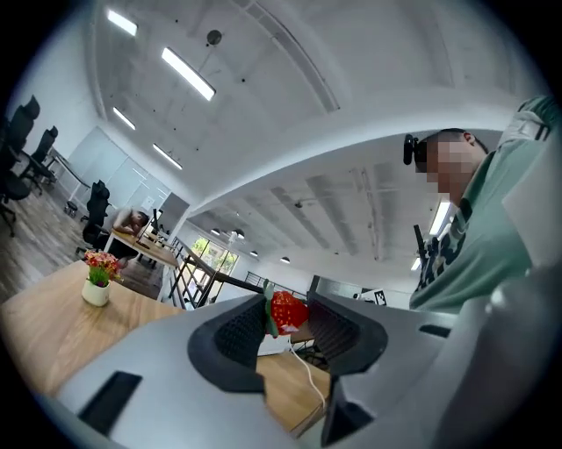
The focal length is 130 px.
**Question:** Is it the point at (270, 103) or the point at (270, 264) that's farther from the camera? Return JSON.
**Answer:** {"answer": "point at (270, 264)"}

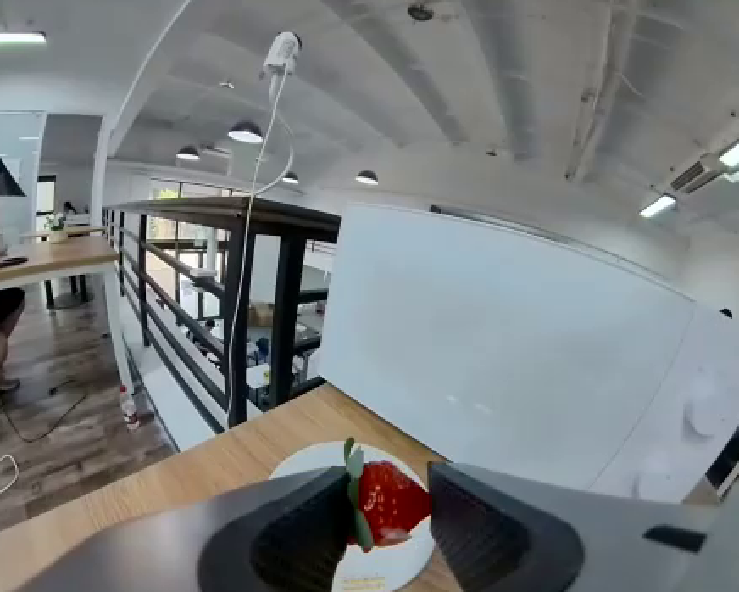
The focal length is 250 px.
**Question:** Is it the point at (375, 336) or the point at (380, 158) that's farther from the camera? Return JSON.
**Answer:** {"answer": "point at (380, 158)"}

